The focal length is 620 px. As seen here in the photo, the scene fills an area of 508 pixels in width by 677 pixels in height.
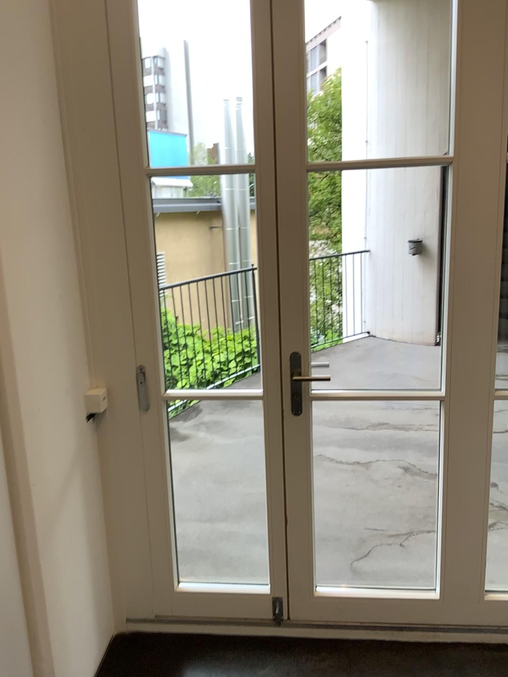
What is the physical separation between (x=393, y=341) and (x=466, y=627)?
2742 millimetres

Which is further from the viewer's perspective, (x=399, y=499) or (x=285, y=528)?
(x=399, y=499)

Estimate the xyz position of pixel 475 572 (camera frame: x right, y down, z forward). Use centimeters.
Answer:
(81, 86, 227)

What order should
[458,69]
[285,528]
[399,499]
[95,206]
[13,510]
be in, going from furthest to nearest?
[399,499] → [285,528] → [95,206] → [458,69] → [13,510]

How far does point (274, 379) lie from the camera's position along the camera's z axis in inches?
85.6

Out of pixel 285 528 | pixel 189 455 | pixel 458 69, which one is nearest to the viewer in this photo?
pixel 458 69

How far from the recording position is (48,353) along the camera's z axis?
1.88 m

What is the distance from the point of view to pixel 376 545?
9.52ft

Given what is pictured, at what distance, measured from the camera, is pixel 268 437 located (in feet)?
7.29

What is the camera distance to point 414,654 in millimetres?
2256

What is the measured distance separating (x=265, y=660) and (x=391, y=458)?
6.10ft

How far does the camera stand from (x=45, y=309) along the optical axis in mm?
1865

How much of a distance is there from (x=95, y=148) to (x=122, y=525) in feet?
4.47

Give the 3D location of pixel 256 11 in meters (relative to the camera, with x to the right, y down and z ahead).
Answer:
(0.01, -1.01, 1.94)

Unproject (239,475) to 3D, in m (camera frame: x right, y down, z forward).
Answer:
(-0.09, 0.82, 3.69)

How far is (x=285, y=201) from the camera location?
2047 mm

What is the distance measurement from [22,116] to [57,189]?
0.94ft

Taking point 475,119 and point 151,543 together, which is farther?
point 151,543

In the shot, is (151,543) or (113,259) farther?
(151,543)

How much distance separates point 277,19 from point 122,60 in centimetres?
51

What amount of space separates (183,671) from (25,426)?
113 cm

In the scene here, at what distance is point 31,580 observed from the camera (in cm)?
178

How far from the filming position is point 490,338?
81.9 inches
